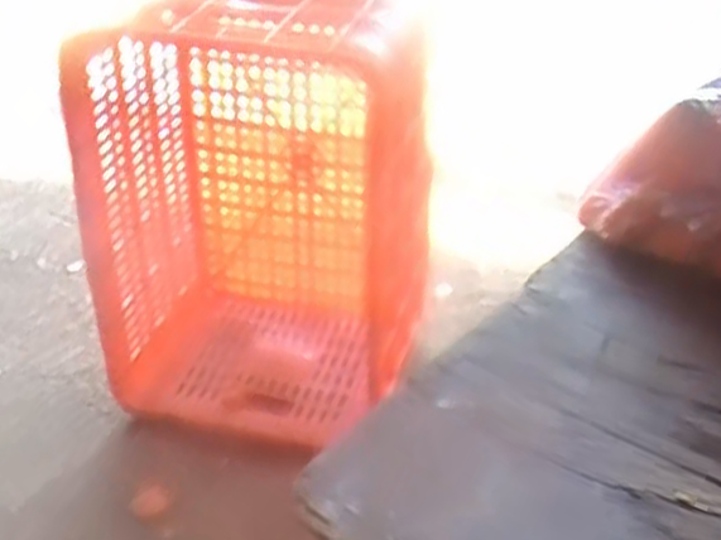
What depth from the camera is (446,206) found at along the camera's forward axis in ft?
5.347

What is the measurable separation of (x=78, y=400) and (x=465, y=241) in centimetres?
72.5

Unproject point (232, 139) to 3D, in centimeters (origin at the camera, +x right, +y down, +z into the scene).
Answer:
(-15.9, -16.3, 120.4)

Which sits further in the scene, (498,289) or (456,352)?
(498,289)

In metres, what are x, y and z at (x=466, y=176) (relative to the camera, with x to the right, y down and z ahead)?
(0.169, -0.150, 1.555)

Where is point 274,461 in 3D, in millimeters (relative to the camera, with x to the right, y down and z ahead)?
(-99, 221, 1116)

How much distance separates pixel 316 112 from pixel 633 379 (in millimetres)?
493

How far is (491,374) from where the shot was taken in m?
0.893

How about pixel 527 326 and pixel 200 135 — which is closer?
pixel 527 326

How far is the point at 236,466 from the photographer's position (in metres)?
1.117

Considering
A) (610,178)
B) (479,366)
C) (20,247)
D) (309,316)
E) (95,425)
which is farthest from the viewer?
(20,247)

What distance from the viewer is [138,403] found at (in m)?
1.199

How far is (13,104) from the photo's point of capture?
1.571 m

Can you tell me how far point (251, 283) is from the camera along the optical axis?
1.286 m

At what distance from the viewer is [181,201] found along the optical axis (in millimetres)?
1203

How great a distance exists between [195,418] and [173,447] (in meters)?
0.052

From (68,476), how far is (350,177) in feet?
1.560

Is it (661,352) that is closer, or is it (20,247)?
(661,352)

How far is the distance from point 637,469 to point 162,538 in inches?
20.03

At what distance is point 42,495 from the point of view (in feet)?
3.503

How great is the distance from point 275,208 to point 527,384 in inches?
17.94

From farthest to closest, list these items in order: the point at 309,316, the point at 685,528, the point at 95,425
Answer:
the point at 309,316 > the point at 95,425 > the point at 685,528

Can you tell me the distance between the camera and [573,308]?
963mm
